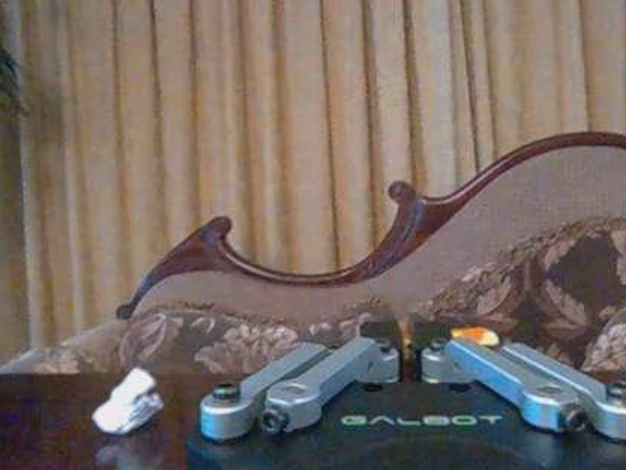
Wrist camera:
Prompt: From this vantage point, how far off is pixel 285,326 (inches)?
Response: 62.2in.

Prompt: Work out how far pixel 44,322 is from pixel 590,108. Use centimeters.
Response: 234.7cm.

